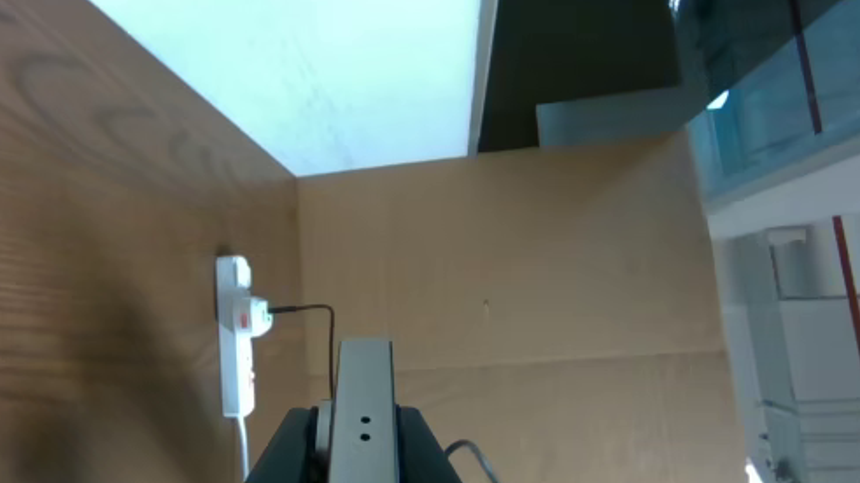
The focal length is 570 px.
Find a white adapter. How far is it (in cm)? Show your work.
Location: (244, 317)
Edges: (242, 258), (249, 414)
Span in the image = √((249 − 242)² + (414 − 258)²) = 156 px
Real span ≈ 20.5 cm
Depth = focal length × real span / span in the image = 570 × 20.5 / 156 = 74.9 cm
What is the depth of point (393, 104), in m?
0.814
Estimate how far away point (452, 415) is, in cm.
105.6
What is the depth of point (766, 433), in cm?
262.5
